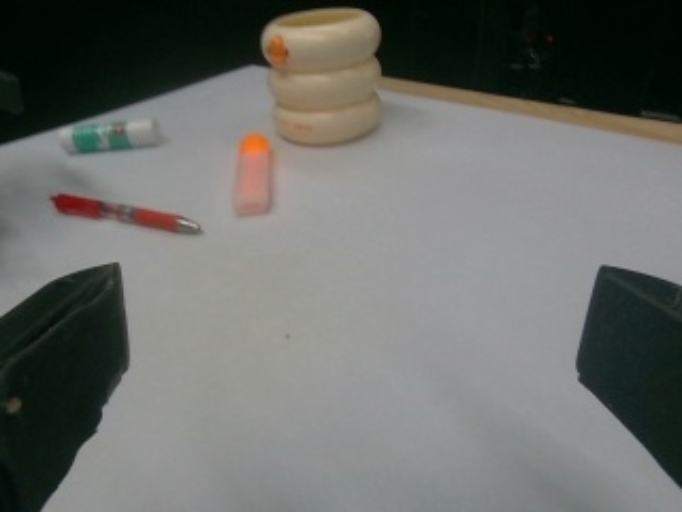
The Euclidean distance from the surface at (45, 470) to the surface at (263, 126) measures 0.440 m.
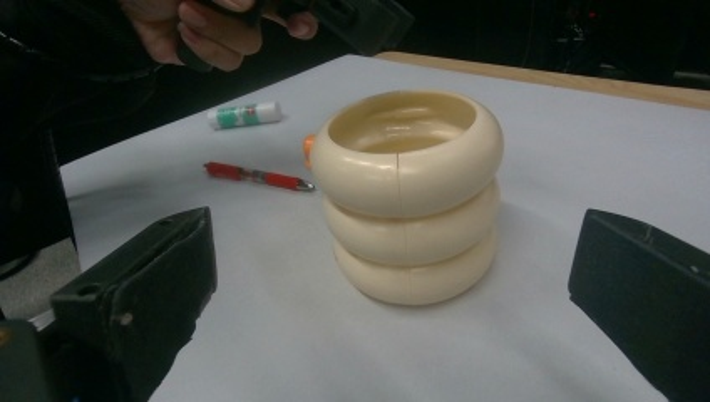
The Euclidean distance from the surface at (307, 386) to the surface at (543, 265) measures 0.154 m.
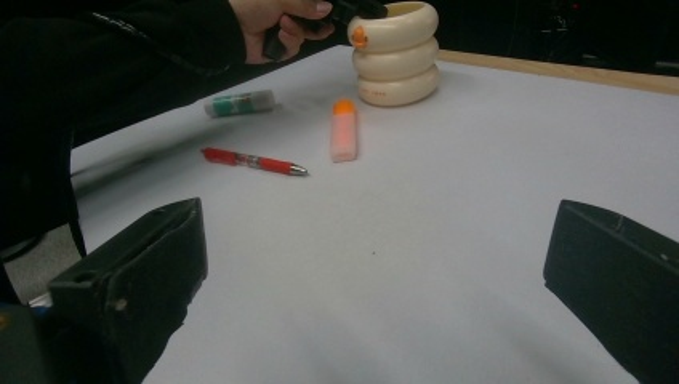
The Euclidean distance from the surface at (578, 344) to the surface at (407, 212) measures 0.131 m.
